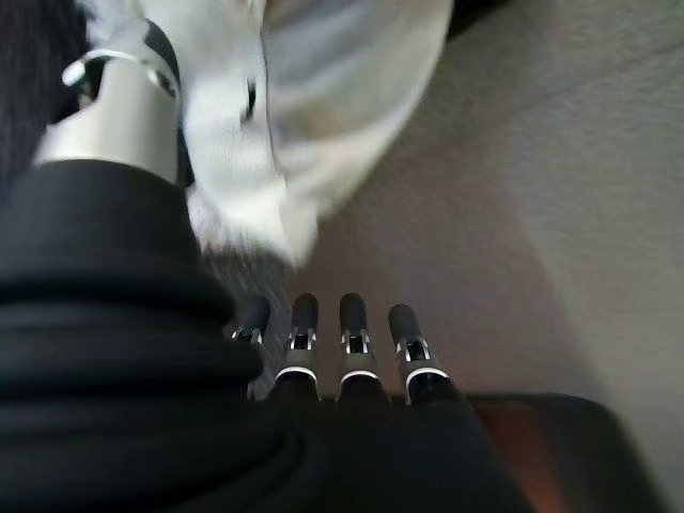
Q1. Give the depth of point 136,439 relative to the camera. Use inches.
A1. 1.6

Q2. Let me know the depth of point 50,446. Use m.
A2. 0.036

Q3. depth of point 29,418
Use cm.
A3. 3.7

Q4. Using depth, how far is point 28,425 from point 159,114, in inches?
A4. 2.2

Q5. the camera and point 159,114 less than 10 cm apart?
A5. Yes

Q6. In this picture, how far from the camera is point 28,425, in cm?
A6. 3.6

